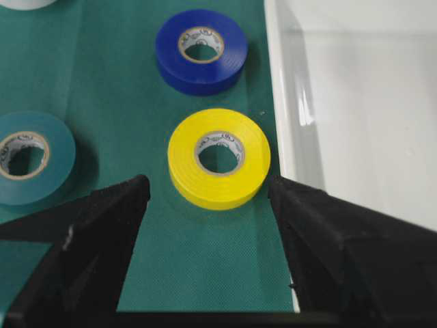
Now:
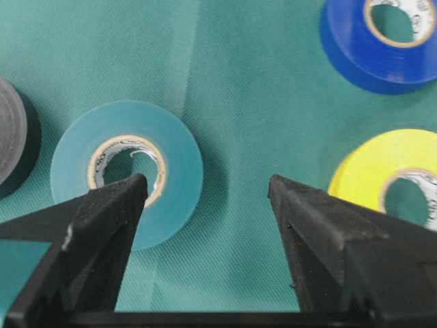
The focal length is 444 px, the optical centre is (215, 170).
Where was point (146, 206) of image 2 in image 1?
[36, 173]
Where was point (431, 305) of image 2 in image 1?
on the gripper
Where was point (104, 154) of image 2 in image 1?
[6, 146]
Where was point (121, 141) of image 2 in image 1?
[19, 137]
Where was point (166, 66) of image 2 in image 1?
[52, 93]
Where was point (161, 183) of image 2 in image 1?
[47, 158]
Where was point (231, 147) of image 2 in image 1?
[99, 138]
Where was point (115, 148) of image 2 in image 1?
[16, 144]
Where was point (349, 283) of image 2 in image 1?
on the gripper
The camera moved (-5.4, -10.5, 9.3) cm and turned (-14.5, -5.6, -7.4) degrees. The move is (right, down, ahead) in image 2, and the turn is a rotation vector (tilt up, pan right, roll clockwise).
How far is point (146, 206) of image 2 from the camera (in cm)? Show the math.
Same point in image 1: (36, 173)
Lens distortion: small
Corrected for the turn = (36, 173) rotated by (14.5, 5.6, 7.4) degrees = (88, 40)
Parallax in y = 40 - 206 = -166 px
Pixels from centre = 40 - 170 = -130 px
Depth = (focal length * move down - pixels from centre * move ahead) / parallax = (444 * (-10.5) - (-130) * 9.3) / (-166) = (-4662 - (-1209)) / (-166) = -3453 / (-166) = 20.8 cm
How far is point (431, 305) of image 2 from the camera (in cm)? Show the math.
Same point in image 1: it moves with the camera, so can't triangulate
Depth by eye ~ 7.9 cm
